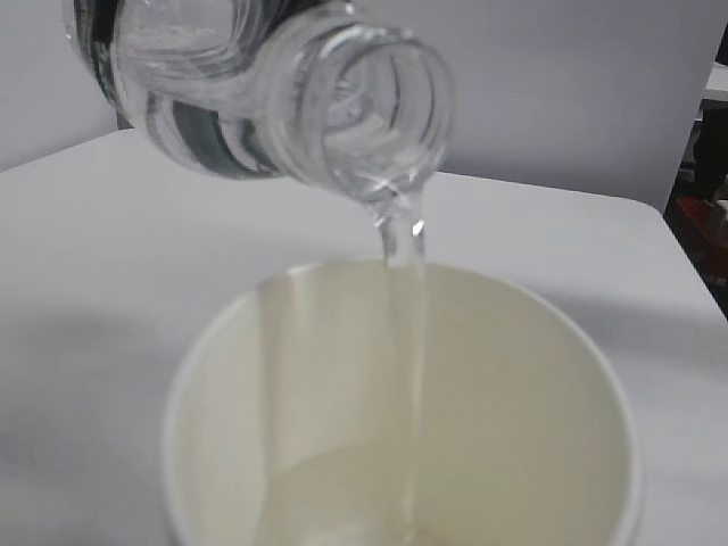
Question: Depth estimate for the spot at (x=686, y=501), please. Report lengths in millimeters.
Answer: Around 238 mm.

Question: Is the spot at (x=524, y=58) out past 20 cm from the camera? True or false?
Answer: True

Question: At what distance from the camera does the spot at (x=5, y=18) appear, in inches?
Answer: Somewhere near 19.1 in.

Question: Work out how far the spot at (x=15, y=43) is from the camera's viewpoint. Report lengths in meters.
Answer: Somewhere near 0.499 m.

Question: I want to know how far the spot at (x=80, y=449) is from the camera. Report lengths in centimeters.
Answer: Roughly 24.1 cm from the viewpoint.

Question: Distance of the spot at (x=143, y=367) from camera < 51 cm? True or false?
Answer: True

